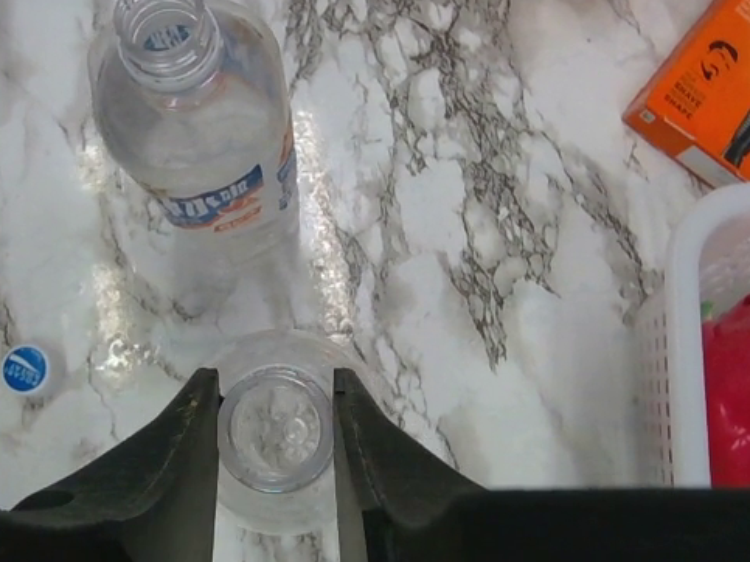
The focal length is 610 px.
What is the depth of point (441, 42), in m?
0.38
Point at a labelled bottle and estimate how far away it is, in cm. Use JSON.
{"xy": [191, 103], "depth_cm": 18.7}
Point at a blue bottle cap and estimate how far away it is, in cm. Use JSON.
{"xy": [25, 364], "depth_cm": 33.5}
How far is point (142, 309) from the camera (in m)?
0.35
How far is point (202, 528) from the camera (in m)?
0.10
